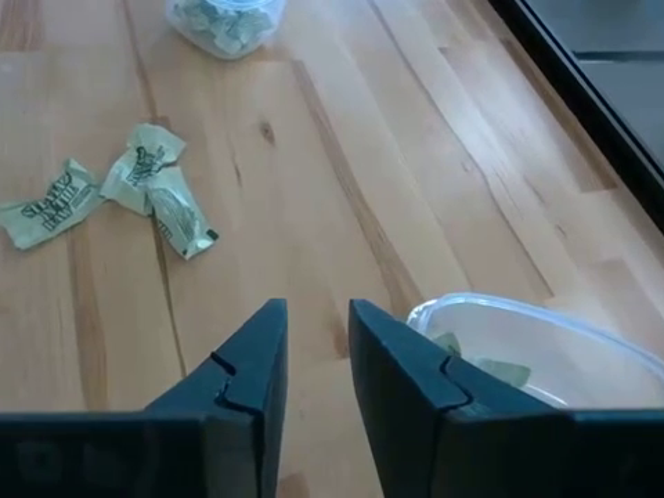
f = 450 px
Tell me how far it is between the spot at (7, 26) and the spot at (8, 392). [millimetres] about 241 mm
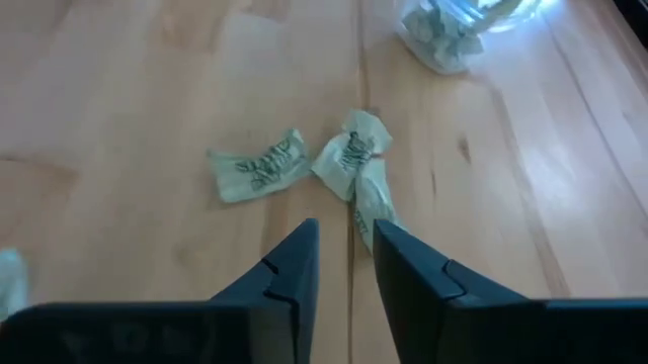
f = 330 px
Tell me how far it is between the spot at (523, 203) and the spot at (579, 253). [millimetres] about 44 mm
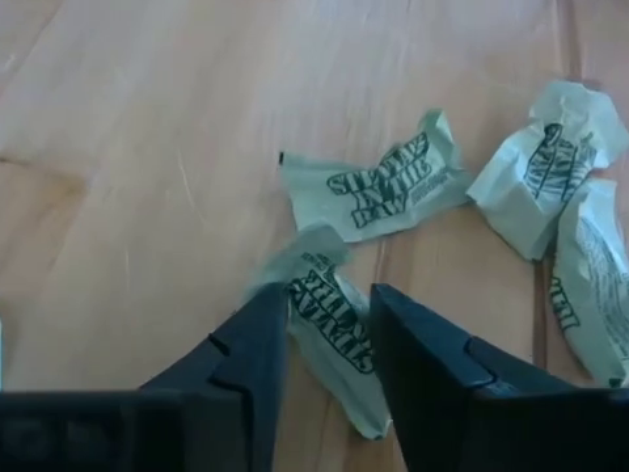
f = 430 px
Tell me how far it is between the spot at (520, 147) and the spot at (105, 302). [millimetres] about 124 mm
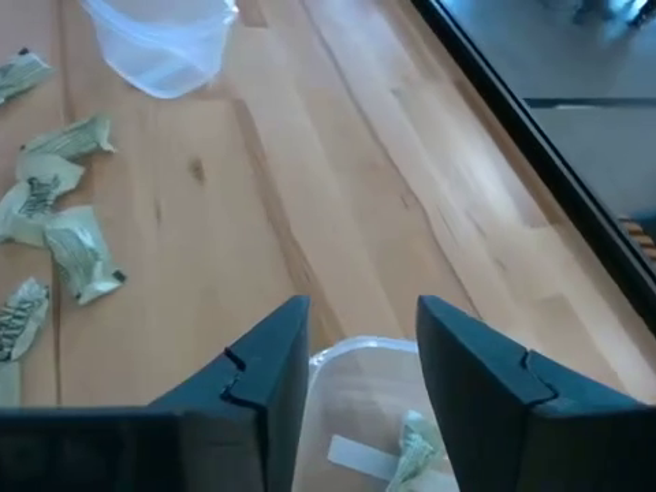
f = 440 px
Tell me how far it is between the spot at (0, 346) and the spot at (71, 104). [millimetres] about 170 mm
